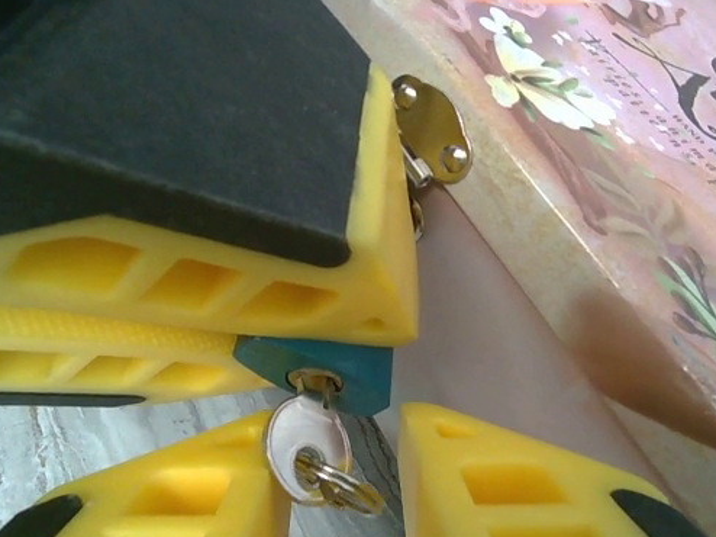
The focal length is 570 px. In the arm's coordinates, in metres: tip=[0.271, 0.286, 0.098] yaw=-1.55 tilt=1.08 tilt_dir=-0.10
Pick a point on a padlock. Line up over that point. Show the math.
Padlock: pixel (341, 369)
Going straight down, the gripper lands at: (346, 432)
Gap right in the image ≈ -0.005 m
Gap up in the image ≈ 0.004 m
Image right, in the arm's axes = (cos(yaw), sin(yaw)) = (cos(-1.55), sin(-1.55)) = (0.021, -1.000)
Image up, in the arm's axes = (-sin(yaw), cos(yaw)) = (1.000, 0.021)
Move = gap right × image right + gap up × image up = -0.005 × (0.021, -1.000) + 0.004 × (1.000, 0.021) = (0.004, 0.005) m
Goal = tip + move = (0.271, 0.286) + (0.004, 0.005) = (0.275, 0.291) m
Distance to move = √(0.004² + 0.005²) = 0.006 m
Already lined up (within 0.02 m)? 0.006 < 0.02, so yes
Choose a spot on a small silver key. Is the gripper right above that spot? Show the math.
Small silver key: pixel (303, 443)
Going straight down, the gripper lands at: (346, 432)
Gap right in the image ≈ -0.009 m
Gap up in the image ≈ -0.006 m
Image right, in the arm's axes = (cos(yaw), sin(yaw)) = (cos(-1.55), sin(-1.55)) = (0.021, -1.000)
Image up, in the arm's axes = (-sin(yaw), cos(yaw)) = (1.000, 0.021)
Move = gap right × image right + gap up × image up = -0.009 × (0.021, -1.000) + (-0.006) × (1.000, 0.021) = (-0.006, 0.009) m
Goal = tip + move = (0.271, 0.286) + (-0.006, 0.009) = (0.265, 0.295) m
Distance to move = √((-0.006)² + 0.009²) = 0.011 m
Lined up (within 0.02 m)? 0.011 < 0.02, so yes
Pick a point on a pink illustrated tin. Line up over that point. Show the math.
Pink illustrated tin: pixel (599, 86)
Going straight down, the gripper lands at: (346, 432)
Gap right in the image ≈ 0.051 m
Gap up in the image ≈ 0.069 m
Image right, in the arm's axes = (cos(yaw), sin(yaw)) = (cos(-1.55), sin(-1.55)) = (0.021, -1.000)
Image up, in the arm's axes = (-sin(yaw), cos(yaw)) = (1.000, 0.021)
Move = gap right × image right + gap up × image up = 0.051 × (0.021, -1.000) + 0.069 × (1.000, 0.021) = (0.070, -0.050) m
Goal = tip + move = (0.271, 0.286) + (0.070, -0.050) = (0.341, 0.236) m
Distance to move = √(0.070² + (-0.050)²) = 0.086 m
Already lined up (within 0.02 m)? 0.086 ≥ 0.02, so no
